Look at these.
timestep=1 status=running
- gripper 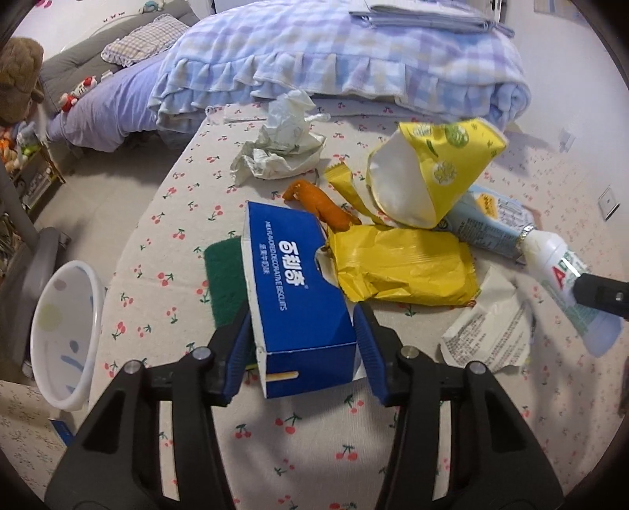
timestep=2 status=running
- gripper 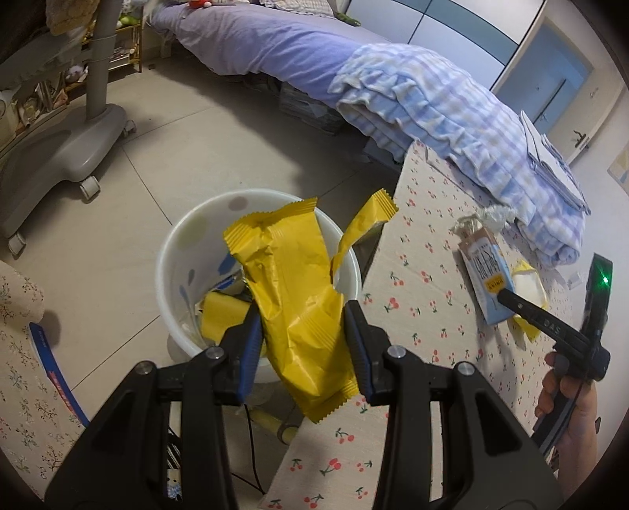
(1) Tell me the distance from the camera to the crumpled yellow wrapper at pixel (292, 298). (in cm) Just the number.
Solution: 10.9
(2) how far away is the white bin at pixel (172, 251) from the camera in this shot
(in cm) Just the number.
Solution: 19.6
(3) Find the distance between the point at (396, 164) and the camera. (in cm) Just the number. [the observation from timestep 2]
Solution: 87.8
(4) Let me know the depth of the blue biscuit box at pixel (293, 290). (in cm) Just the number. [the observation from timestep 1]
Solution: 10.9
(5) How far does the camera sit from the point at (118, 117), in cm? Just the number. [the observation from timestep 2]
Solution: 52.0
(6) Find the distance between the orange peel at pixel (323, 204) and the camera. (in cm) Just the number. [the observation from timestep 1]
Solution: 18.7
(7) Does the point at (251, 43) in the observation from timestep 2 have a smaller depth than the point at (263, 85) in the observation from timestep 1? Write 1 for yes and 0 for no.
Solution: 0
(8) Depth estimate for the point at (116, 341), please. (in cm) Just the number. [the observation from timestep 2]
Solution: 35.2
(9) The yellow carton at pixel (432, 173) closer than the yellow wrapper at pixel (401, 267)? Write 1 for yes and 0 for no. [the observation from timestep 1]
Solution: 1
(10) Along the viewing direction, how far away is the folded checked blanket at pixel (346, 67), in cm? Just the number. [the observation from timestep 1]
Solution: 24.4
